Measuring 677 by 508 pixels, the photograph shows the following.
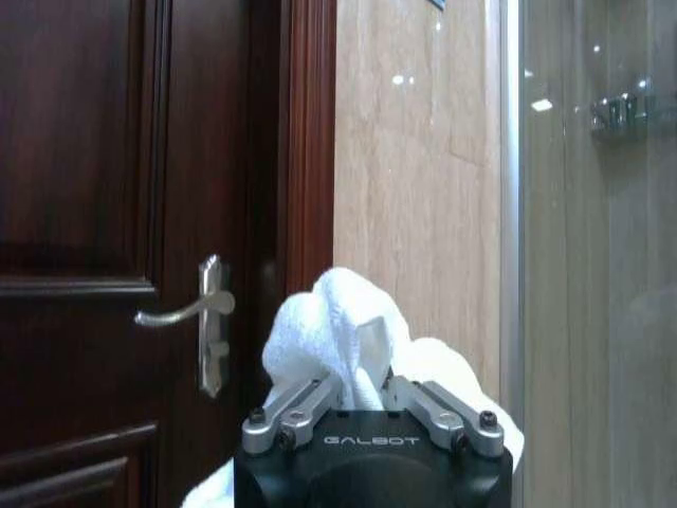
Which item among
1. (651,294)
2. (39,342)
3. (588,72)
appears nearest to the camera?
(39,342)

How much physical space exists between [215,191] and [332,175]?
0.581 feet

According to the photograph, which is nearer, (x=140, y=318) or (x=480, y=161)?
(x=140, y=318)

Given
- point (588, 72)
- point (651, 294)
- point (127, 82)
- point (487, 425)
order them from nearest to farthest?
point (487, 425)
point (127, 82)
point (651, 294)
point (588, 72)

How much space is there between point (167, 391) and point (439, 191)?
1.735ft

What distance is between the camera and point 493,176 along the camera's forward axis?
30.71 inches

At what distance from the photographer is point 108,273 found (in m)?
0.439

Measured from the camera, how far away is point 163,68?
1.557 feet

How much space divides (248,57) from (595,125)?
2.294 feet

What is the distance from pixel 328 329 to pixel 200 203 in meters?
0.384

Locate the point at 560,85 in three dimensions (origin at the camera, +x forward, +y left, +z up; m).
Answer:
(0.770, -0.501, 0.296)

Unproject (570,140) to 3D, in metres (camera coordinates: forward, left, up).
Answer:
(0.744, -0.507, 0.195)

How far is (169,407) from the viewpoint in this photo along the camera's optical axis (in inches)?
18.72

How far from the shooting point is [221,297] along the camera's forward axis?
19.25 inches

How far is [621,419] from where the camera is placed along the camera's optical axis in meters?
0.644

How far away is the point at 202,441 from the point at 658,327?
0.790 metres

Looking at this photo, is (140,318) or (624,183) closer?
(140,318)

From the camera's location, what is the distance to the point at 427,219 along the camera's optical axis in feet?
2.115

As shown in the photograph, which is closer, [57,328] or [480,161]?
[57,328]

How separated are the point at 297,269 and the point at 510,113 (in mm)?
623

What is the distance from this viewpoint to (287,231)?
1.564 feet

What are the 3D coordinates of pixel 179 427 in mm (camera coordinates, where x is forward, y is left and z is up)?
(482, 227, -178)

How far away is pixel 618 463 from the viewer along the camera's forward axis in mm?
645
